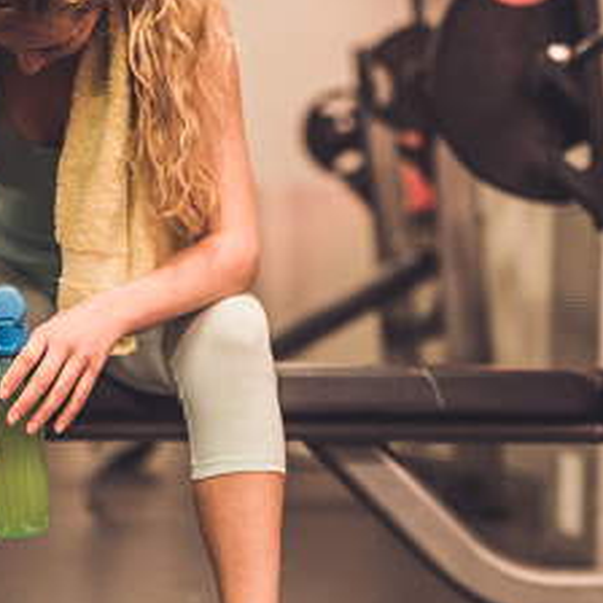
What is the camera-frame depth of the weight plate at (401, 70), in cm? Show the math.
Edge pixels: (416, 22), (416, 131)
Physical span across the line of sight ≈ 30.2 cm
Span in pixels = 131 − 22 = 109 px
Focal length ≈ 1190 px
Depth = focal length × physical span ÷ span in pixels = 1190 × 30.2 ÷ 109 = 329.7 cm
